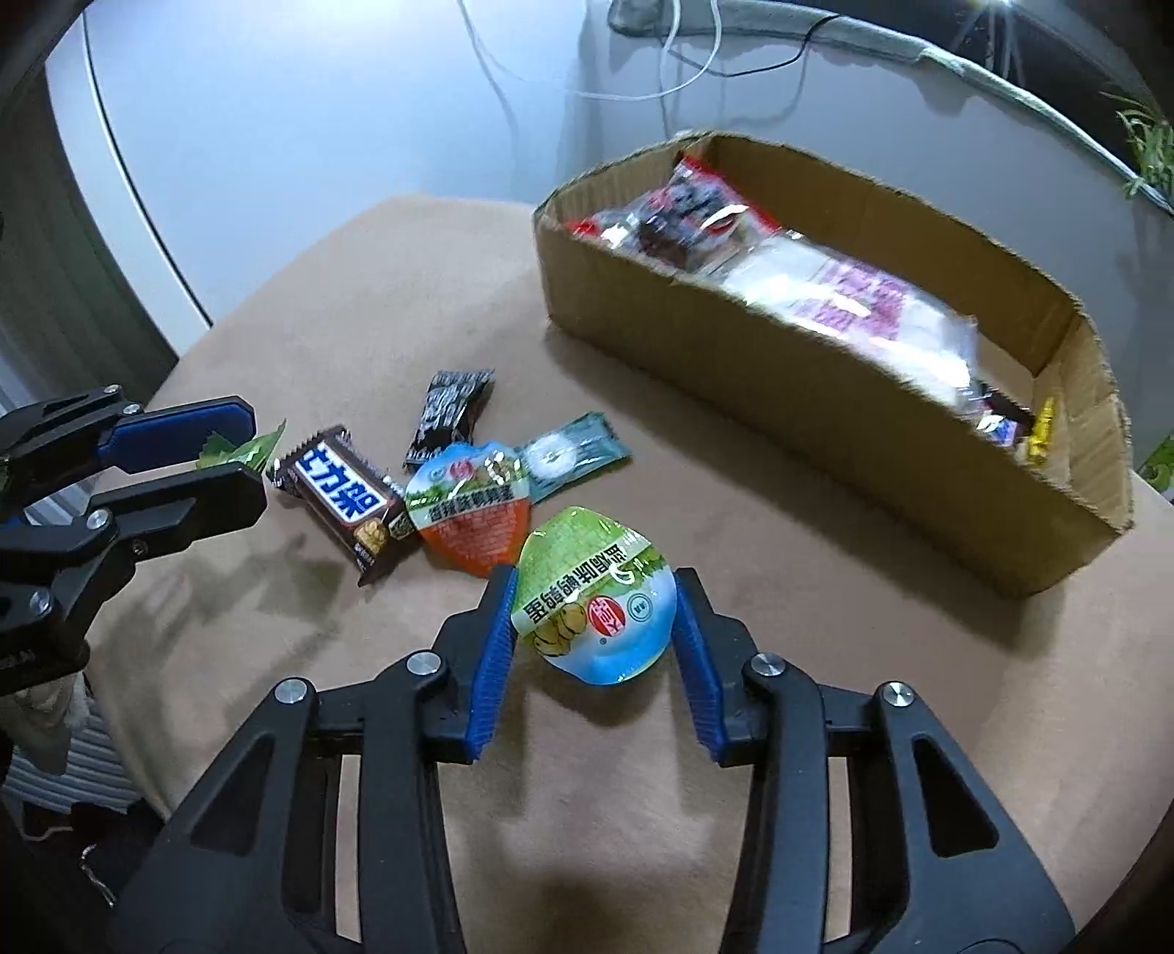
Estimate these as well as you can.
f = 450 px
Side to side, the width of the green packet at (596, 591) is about four centimetres.
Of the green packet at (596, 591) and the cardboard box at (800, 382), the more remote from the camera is the cardboard box.
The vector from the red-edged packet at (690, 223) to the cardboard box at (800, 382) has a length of seven centimetres.
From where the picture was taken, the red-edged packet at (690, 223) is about fifteen centimetres away.
